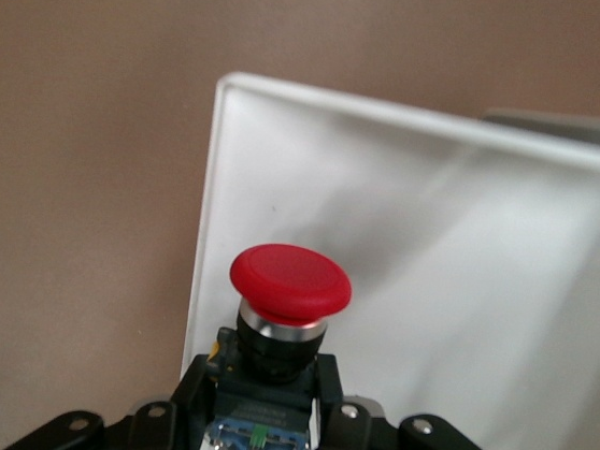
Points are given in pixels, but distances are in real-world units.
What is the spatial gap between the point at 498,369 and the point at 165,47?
1.017 ft

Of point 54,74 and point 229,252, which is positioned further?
point 54,74

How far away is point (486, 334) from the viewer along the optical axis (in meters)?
0.214

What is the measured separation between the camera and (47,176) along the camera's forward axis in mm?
347

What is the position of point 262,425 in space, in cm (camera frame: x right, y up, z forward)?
(-1.2, -6.6, 13.5)

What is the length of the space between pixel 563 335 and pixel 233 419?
0.173 m

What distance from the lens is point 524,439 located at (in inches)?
9.31

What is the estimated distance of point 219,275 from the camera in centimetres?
22.0

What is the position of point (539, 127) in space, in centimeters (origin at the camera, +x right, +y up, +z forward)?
(16.3, 6.7, 28.4)

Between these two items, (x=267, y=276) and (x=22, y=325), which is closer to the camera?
(x=267, y=276)

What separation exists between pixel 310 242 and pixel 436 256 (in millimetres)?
61

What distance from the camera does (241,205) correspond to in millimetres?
206

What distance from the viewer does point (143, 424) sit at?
0.361 feet

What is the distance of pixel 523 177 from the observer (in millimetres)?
182

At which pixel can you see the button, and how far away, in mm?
(289,282), 125 mm

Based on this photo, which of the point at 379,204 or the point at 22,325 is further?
the point at 22,325

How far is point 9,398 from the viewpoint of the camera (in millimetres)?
428

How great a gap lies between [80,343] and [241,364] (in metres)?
0.339
